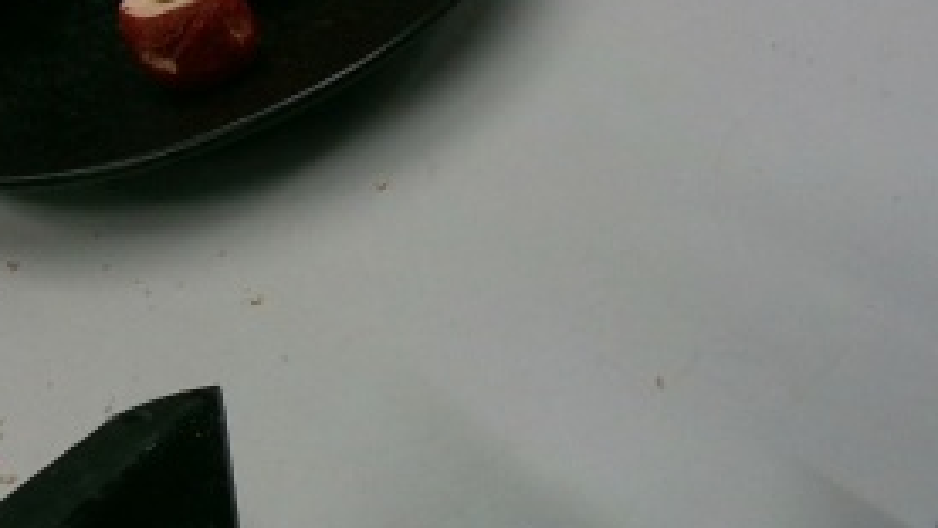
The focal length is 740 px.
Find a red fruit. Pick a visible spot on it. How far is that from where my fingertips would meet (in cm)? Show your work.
Where the fingertips would meet: at (574, 401), depth ≈ 11.2 cm
Red fruit: at (187, 18), depth ≈ 17.0 cm
Ahead = object depth − fingertip depth = 17.0 − 11.2 = 5.8 cm
Right of the fingertips ≈ -8.5 cm
Down from the fingertips ≈ -8.6 cm
Straight-line distance = √(ahead² + right² + down²) = √(5.8² + (-8.5)² + (-8.6)²) = 13.4 cm
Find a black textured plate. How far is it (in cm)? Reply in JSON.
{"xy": [1, 103], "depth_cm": 19.3}
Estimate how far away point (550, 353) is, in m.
0.137
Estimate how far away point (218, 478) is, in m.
0.087
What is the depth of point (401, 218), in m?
0.164
